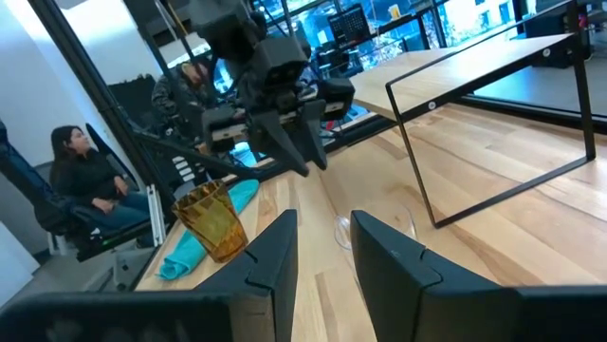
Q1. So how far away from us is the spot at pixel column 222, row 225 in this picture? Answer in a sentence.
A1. The camera is 18.9 inches from the spot at pixel column 222, row 225.

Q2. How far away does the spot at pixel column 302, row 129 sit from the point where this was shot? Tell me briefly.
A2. Maybe 13.9 inches.

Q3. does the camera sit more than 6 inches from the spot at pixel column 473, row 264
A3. yes

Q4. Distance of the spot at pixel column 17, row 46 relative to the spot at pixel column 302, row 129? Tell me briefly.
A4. 155.1 inches or so.

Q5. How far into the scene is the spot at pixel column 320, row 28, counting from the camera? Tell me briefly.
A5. Somewhere near 147.5 inches.

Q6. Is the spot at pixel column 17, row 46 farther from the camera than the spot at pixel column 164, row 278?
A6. yes

